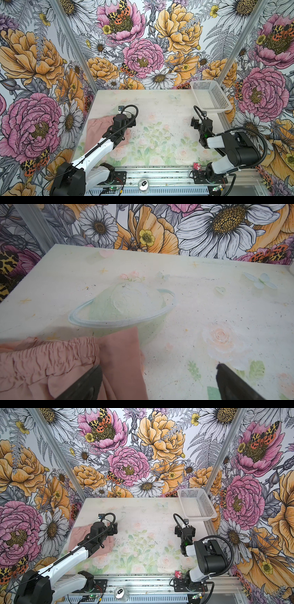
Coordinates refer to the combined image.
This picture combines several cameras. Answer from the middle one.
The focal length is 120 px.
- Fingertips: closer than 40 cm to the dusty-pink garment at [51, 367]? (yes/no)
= Yes.
